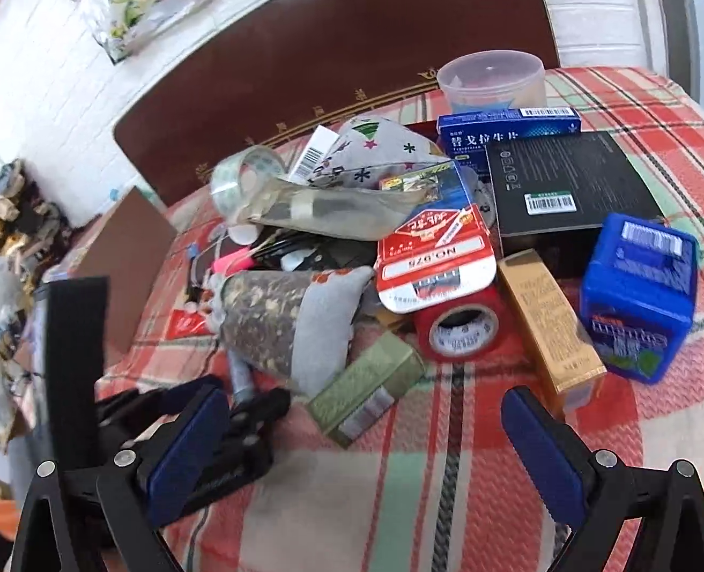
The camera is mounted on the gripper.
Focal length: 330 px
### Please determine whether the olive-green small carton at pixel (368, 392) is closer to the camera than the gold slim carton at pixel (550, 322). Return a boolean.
false

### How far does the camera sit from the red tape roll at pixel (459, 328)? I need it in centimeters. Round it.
16cm

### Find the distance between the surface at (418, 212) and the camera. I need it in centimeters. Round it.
19cm

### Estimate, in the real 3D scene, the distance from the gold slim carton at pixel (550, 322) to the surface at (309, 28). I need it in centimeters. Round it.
49cm

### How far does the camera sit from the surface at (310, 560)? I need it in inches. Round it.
5in

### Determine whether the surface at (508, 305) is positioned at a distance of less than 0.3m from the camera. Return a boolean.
true

